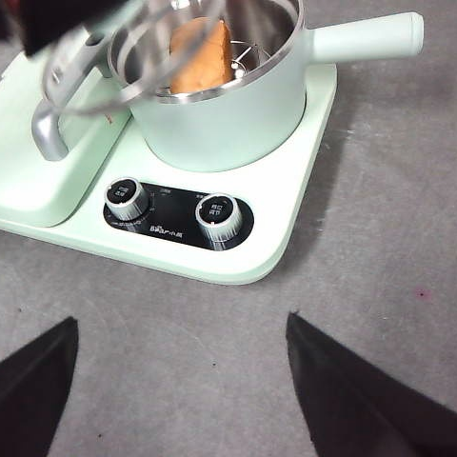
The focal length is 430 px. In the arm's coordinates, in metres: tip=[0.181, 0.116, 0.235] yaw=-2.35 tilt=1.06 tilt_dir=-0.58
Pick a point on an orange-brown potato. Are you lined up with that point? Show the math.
Orange-brown potato: at (199, 54)
Going straight down, the gripper lands: below the image
Error right in the image ~ -0.012 m
Error up in the image ~ 0.273 m
Image right, in the arm's axes = (cos(yaw), sin(yaw)) = (cos(-2.35), sin(-2.35)) = (-0.703, -0.711)
Image up, in the arm's axes = (-sin(yaw), cos(yaw)) = (0.711, -0.703)
Move = error right * image right + error up * image up = -0.012 * (-0.703, -0.711) + 0.273 * (0.711, -0.703) = (0.203, -0.183) m
Goal = tip + move = (0.181, 0.116) + (0.203, -0.183) = (0.384, -0.067) m
Distance to move = sqrt(0.203**2 + (-0.183)**2) = 0.273 m
Lined up (within 0.02 m)? 0.273 >= 0.02, so no
